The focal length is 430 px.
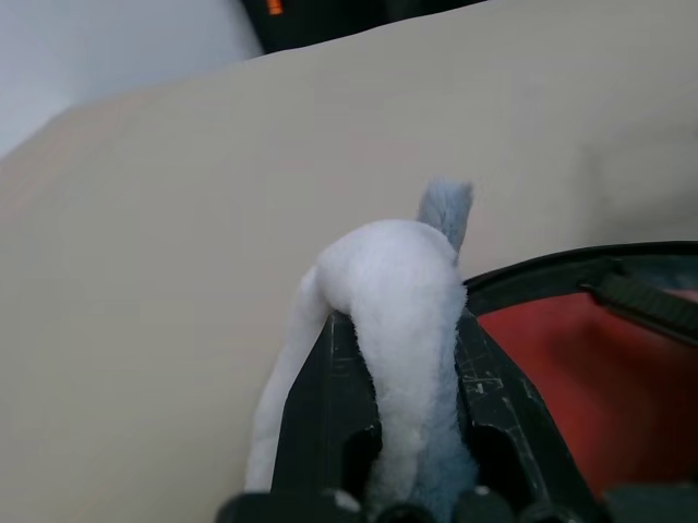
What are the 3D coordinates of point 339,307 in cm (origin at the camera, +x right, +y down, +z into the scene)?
(-0.2, 0.8, 8.4)

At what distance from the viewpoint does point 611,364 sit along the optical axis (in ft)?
0.408

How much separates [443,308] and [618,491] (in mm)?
34

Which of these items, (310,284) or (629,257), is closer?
(310,284)

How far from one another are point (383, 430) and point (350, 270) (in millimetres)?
30

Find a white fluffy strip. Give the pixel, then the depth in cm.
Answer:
(393, 317), 7.0 cm

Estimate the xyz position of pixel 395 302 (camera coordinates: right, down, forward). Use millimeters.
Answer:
(8, 6, 71)

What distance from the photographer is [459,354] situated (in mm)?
71

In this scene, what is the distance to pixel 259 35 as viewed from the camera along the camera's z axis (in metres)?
0.982

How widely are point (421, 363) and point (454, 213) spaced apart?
0.045 metres

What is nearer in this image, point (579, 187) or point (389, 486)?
point (389, 486)

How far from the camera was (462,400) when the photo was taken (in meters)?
0.065

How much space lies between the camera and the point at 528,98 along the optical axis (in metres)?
0.261

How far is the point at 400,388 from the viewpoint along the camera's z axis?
6.5cm

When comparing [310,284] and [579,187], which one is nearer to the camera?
[310,284]

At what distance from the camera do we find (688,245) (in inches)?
5.64

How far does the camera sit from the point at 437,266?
0.249 ft

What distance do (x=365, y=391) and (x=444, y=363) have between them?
0.043 ft
